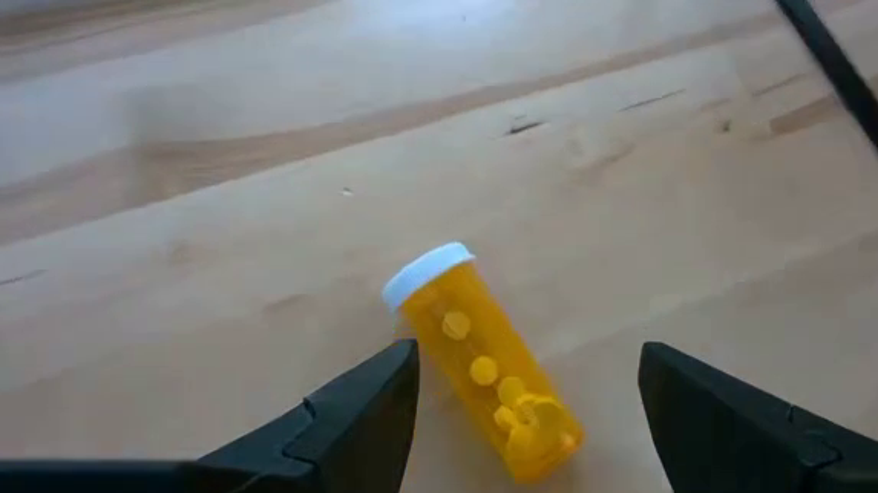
Along its own axes, the gripper should go toward the orange bottle located at (483,368) by 1.3 centimetres to the left and 1.0 centimetres down.
Depth-wise, along the approach, the orange bottle located at (483,368) lies in front of the fingers by 1.6 centimetres.
